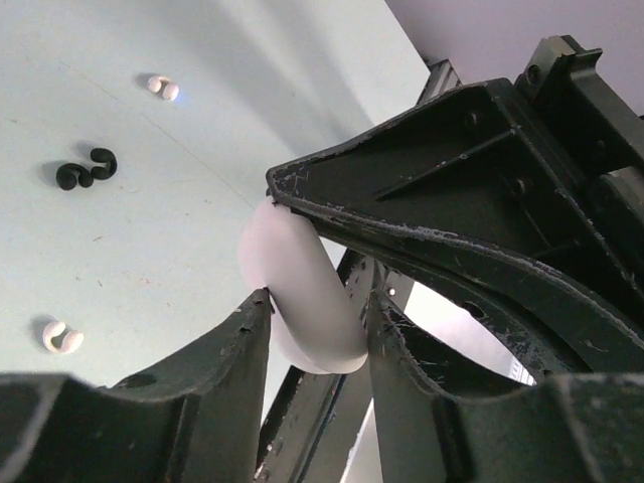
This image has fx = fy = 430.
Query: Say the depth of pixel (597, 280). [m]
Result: Looks like 0.121 m.
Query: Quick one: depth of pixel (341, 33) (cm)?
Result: About 59.6 cm from the camera.
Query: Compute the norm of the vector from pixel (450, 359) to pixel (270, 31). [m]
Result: 0.514 m
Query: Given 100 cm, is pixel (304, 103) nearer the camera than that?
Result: yes
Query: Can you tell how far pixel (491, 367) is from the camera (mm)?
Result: It's roughly 789 mm from the lens.
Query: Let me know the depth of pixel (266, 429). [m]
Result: It's 0.460 m away.
